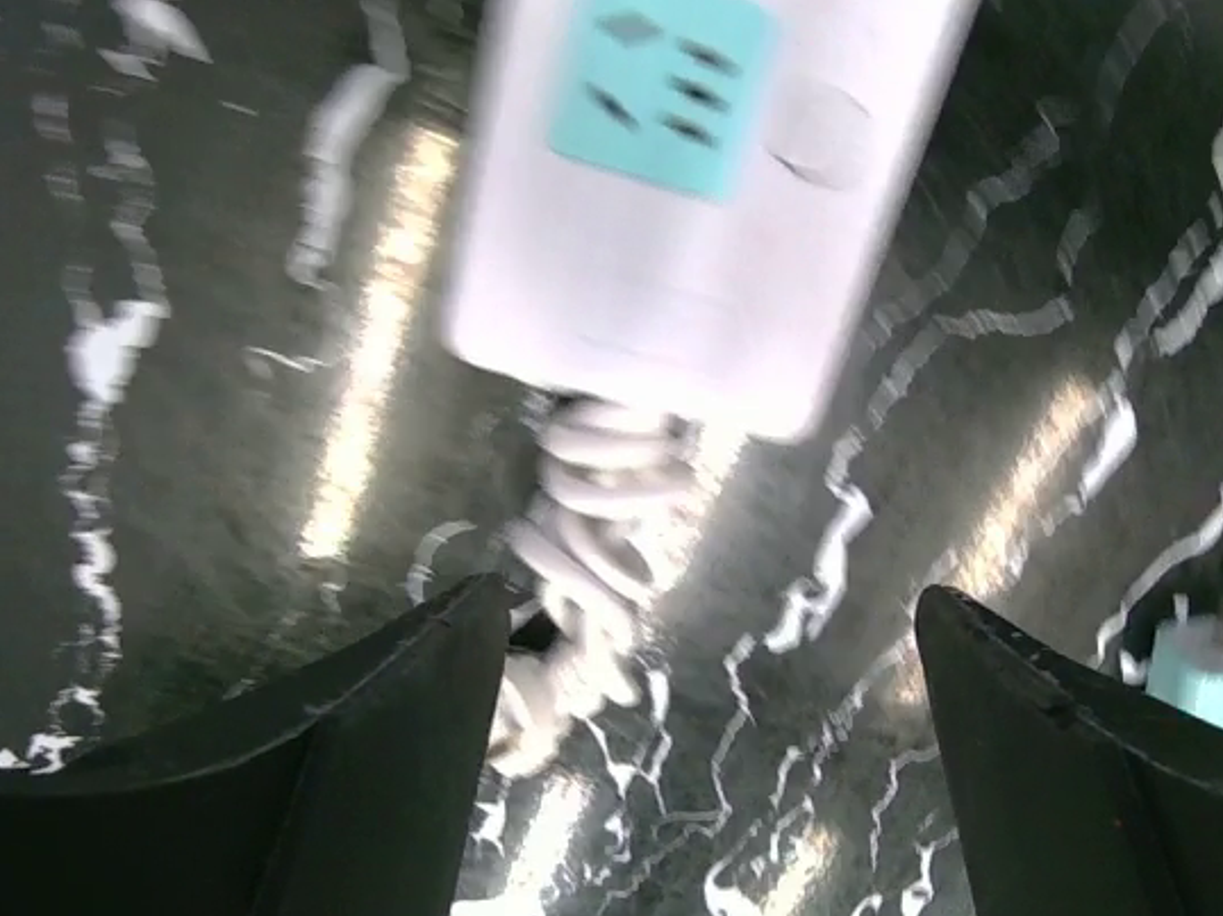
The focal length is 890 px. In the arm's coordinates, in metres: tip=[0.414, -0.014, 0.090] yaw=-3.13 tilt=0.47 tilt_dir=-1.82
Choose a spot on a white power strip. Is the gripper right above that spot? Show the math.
White power strip: pixel (705, 107)
Going straight down, the gripper lands at: (684, 472)
Error right in the picture: about 0.003 m
Error up in the picture: about 0.076 m
Picture right, in the arm's axes = (cos(yaw), sin(yaw)) = (cos(-3.13), sin(-3.13)) = (-1.000, -0.012)
Picture up, in the arm's axes = (-sin(yaw), cos(yaw)) = (0.012, -1.000)
Move = error right * picture right + error up * picture up = 0.003 * (-1.000, -0.012) + 0.076 * (0.012, -1.000) = (-0.002, -0.076) m
New position = tip + move = (0.414, -0.014) + (-0.002, -0.076) = (0.412, -0.090) m
Length of the move = sqrt((-0.002)^2 + (-0.076)^2) = 0.076 m
Lined up (within 0.02 m)? 0.076 >= 0.02, so no
